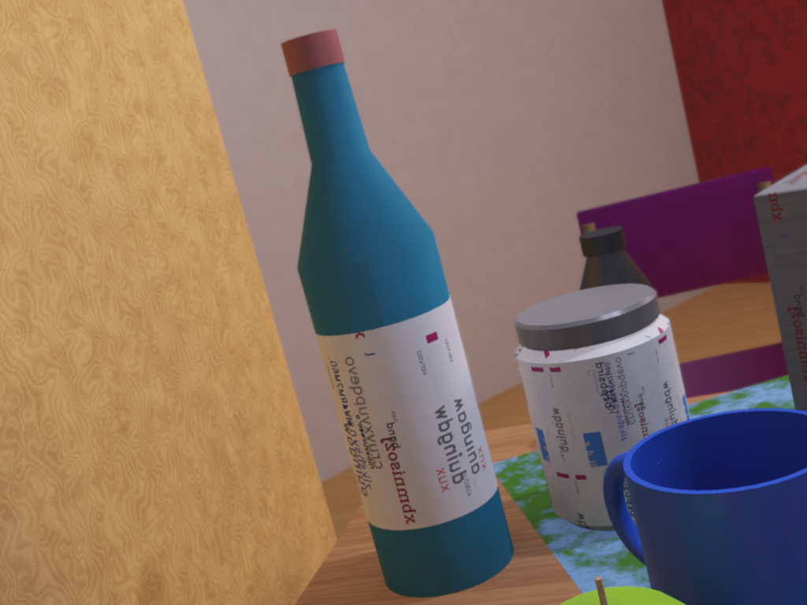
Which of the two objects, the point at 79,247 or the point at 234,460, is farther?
the point at 234,460

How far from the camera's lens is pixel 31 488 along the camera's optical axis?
0.52 meters

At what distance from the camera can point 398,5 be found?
12.440 feet

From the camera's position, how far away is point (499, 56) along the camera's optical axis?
4084mm

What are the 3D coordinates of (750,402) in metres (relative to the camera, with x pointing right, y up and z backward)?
(0.241, -0.069, -0.712)

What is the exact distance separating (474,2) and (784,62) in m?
1.36

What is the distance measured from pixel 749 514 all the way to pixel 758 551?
0.051 ft

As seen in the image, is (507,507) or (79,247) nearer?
(79,247)

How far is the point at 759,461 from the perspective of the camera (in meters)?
0.46

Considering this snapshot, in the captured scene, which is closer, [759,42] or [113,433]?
[113,433]

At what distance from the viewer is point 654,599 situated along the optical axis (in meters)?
0.36

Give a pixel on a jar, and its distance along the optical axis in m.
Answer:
(596,388), 0.548 m

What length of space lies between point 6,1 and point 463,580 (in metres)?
0.41

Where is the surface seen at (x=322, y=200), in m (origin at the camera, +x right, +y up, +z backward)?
(-0.042, 0.053, -0.528)

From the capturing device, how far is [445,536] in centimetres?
54.3

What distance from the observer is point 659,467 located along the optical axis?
18.12 inches

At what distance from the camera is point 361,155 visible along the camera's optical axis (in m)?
0.53

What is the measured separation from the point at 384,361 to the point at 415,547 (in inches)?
4.06
